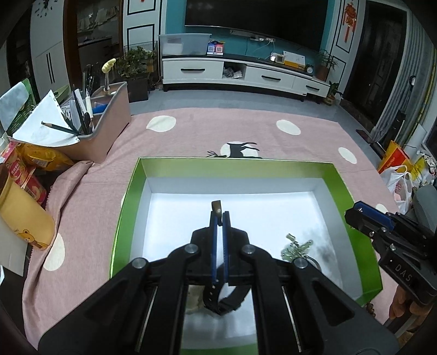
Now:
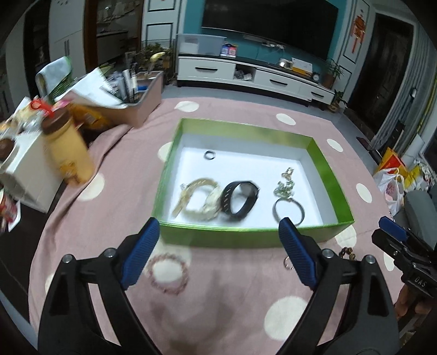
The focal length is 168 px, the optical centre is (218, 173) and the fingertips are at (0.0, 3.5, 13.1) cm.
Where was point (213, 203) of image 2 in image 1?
[194, 302]
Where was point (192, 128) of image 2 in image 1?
[157, 169]
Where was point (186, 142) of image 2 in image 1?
[155, 187]
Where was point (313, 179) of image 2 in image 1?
[330, 215]
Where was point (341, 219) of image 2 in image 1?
[367, 287]
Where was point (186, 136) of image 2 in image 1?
[152, 180]
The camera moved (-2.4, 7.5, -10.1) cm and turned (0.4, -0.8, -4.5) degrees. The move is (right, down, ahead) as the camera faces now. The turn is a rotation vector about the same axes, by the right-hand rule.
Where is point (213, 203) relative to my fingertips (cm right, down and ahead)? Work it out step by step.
Same point in image 1: (194, 302)
Lens distortion: too large to triangulate
Depth by eye ≈ 21.7 cm
Right of the camera = (x - centre x) · depth / focal length = (213 - 218) · 21.7 / 168 = -0.6 cm
Down from the camera = (y - centre y) · depth / focal length = (203 - 173) · 21.7 / 168 = 3.9 cm
From the fingertips = (right, down, depth) - fingertips = (-0.6, 3.9, 21.7) - (0.0, 3.5, 13.1) = (-0.6, 0.4, 8.6) cm
Would closing now pinch that exact spot? no
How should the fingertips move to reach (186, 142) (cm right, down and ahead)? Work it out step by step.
Same point in image 1: (155, 187)
Lens distortion: small
Corrected for the turn = (155, 187) rotated by (-0.4, 0.8, 4.5) degrees = (157, 183)
Disparity in y = 183 - 142 = 41 px
Pixels from centre = 183 - 173 = 10 px
Depth = (focal length · move down - pixels from centre · move ahead) / disparity = (168 · 7.5 - 10 · (-10.1)) / 41 = (1260 - (-101)) / 41 = 1361 / 41 = 33.2 cm
Right of the camera ≈ -6.4 cm
Down from the camera ≈ -6.3 cm
From the fingertips = (right, down, depth) - fingertips = (-6.4, -6.3, 33.2) - (0.0, 3.5, 13.1) = (-6.4, -9.8, 20.1) cm
Would closing now pinch that exact spot? no
